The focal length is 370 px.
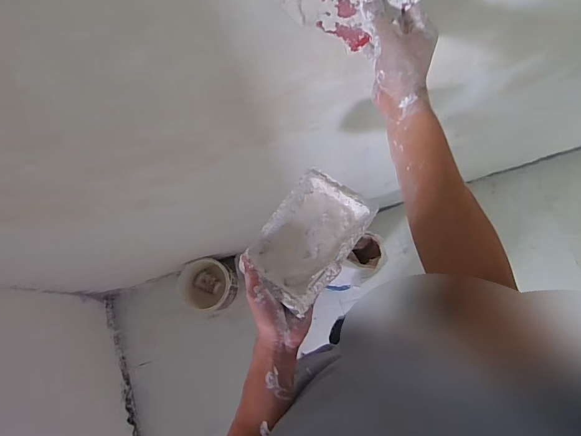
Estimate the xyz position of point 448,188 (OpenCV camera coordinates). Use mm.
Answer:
(176, -33, 398)

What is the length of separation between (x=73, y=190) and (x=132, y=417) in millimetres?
864

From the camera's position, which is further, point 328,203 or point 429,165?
point 328,203

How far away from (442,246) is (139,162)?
917 millimetres

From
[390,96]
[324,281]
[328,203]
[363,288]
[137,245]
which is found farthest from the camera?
[363,288]

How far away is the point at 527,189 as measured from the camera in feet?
4.644

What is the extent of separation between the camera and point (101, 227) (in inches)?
42.63

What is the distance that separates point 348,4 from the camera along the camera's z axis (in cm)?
40.3

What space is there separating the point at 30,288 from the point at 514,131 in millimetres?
1706

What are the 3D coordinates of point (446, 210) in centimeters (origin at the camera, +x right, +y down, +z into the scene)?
(17.3, -0.8, 40.0)

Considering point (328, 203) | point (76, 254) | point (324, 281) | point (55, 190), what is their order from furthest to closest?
point (76, 254)
point (55, 190)
point (328, 203)
point (324, 281)

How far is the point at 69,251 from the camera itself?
40.98 inches

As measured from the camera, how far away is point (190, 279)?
1.399 m

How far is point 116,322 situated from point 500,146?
1.661m

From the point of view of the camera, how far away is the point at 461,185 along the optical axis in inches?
15.64

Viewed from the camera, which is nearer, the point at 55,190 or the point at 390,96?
the point at 390,96

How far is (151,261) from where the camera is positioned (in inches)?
48.85

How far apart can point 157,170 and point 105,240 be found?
254 mm

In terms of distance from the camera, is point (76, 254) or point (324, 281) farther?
point (76, 254)

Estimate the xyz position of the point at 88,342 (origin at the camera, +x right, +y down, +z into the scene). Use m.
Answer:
(-0.660, 0.410, 1.240)

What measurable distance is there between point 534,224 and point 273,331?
137.0 cm

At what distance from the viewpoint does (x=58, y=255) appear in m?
1.020

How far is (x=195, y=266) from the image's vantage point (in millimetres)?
1396
